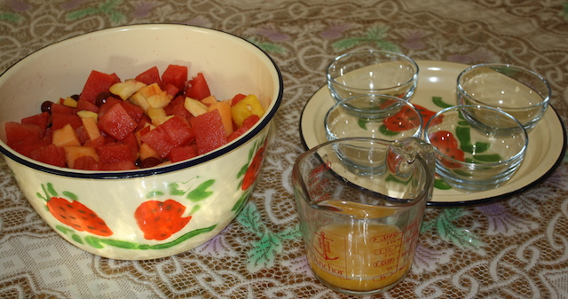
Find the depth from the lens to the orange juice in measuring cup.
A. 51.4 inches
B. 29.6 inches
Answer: B
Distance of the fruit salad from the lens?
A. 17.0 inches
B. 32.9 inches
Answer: B
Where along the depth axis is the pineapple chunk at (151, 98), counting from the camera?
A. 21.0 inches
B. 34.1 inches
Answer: B
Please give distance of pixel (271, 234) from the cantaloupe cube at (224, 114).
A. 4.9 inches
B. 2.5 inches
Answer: A
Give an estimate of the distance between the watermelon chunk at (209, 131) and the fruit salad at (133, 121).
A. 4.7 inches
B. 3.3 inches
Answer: B
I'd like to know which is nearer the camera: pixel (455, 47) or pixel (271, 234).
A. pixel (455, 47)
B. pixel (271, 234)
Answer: B
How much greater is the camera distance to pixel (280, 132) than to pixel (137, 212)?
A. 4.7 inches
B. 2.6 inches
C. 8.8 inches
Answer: C
